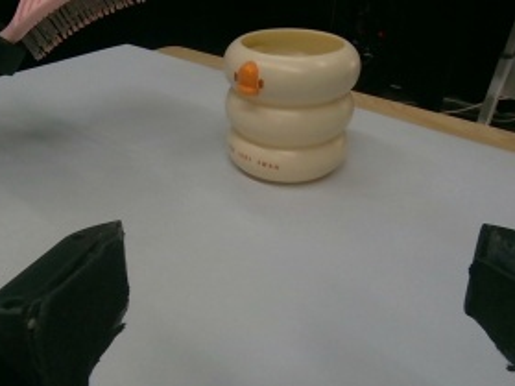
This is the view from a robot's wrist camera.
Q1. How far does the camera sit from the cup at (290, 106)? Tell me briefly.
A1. The cup at (290, 106) sits 28.1 cm from the camera.

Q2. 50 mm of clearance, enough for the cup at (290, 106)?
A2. No

